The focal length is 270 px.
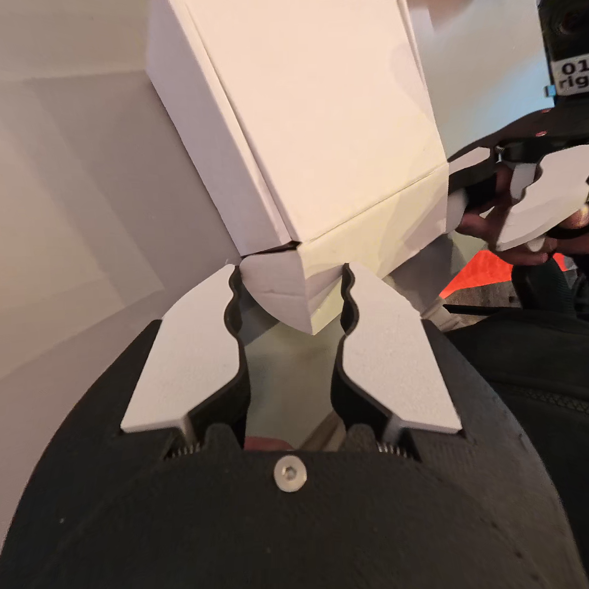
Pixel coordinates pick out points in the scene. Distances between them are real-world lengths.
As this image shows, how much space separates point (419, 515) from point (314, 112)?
14.3 centimetres

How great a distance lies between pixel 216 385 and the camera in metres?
0.069

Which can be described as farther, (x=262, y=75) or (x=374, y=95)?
(x=374, y=95)

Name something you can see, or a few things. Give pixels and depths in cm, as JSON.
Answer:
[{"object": "pale table", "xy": [58, 209], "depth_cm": 11.6}, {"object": "white mailer box", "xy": [318, 106], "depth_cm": 12.3}]

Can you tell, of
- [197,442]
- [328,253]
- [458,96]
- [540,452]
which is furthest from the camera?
[458,96]

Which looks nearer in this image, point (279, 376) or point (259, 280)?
point (259, 280)

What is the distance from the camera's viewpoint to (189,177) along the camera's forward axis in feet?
0.480

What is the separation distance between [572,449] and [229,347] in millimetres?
228

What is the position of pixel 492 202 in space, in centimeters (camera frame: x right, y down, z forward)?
(18.0, -8.4, 24.4)

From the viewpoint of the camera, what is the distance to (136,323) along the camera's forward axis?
133 mm

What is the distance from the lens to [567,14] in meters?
0.161

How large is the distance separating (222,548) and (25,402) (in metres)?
0.123

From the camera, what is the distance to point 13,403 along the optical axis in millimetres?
109

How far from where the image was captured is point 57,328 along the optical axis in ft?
0.382

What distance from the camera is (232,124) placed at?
0.341 feet

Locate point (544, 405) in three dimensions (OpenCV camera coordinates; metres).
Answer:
(0.179, 0.078, 0.197)

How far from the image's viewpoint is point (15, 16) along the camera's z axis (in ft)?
0.351
